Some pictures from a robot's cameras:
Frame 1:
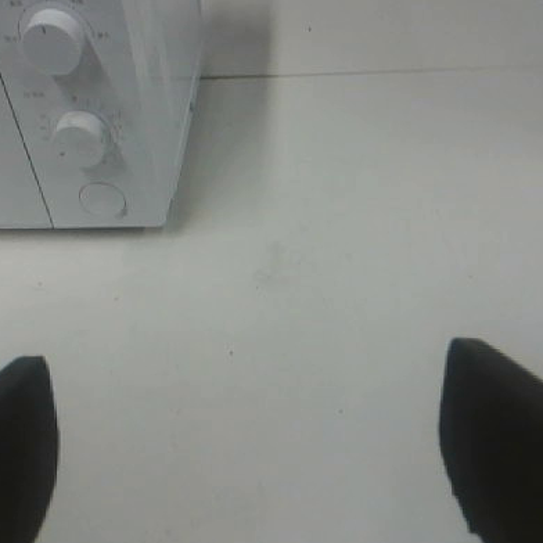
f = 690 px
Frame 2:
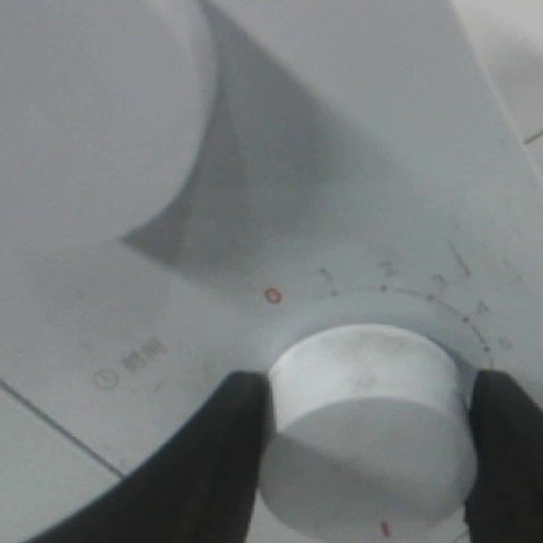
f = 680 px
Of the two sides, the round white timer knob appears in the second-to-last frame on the left.
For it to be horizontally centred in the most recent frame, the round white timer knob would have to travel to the left.
